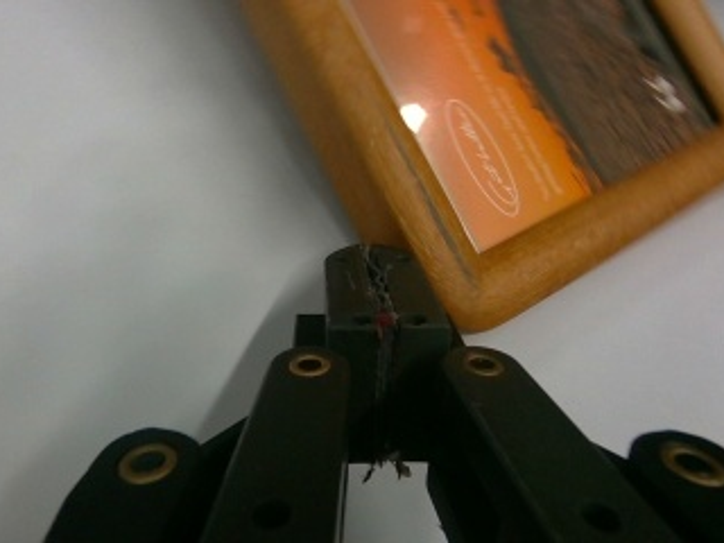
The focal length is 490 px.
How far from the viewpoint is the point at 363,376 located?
81mm

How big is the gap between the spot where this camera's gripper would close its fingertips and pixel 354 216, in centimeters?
2.7

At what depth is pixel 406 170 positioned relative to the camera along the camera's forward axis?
0.115m

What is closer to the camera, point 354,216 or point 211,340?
point 211,340

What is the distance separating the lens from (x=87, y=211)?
111 mm

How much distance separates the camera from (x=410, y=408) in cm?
8.2

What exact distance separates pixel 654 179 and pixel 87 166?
15.0 cm

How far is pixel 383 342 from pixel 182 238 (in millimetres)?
60

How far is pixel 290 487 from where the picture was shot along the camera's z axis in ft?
0.171

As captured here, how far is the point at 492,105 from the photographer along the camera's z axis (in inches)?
5.19

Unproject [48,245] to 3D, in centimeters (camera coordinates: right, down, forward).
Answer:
(-7.1, -0.6, 10.6)

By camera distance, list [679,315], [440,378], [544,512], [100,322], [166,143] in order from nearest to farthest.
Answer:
[544,512] → [440,378] → [100,322] → [166,143] → [679,315]

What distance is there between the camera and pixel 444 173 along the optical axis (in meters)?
0.123

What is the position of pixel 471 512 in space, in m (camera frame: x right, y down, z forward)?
(0.015, 0.033, 0.068)

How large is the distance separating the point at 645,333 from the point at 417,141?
0.082 metres

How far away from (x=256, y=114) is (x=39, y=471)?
10.0 cm

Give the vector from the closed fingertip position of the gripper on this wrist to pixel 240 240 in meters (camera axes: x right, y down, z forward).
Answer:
(-0.029, -0.015, 0.003)

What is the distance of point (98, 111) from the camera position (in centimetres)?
12.4

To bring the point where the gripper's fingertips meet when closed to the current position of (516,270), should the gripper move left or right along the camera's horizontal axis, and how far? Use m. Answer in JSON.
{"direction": "right", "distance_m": 0.037}

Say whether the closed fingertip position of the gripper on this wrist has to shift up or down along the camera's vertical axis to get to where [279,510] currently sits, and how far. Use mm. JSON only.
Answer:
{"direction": "down", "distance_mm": 17}

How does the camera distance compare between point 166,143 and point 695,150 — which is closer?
point 166,143

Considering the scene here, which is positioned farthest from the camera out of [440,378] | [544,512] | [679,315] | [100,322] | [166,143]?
[679,315]

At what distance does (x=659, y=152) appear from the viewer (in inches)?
5.67

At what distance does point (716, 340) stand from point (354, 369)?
0.117m

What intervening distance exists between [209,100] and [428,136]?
0.062 metres

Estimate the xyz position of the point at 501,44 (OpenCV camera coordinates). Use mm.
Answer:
(37, -62, 136)

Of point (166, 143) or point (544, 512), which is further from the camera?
point (166, 143)
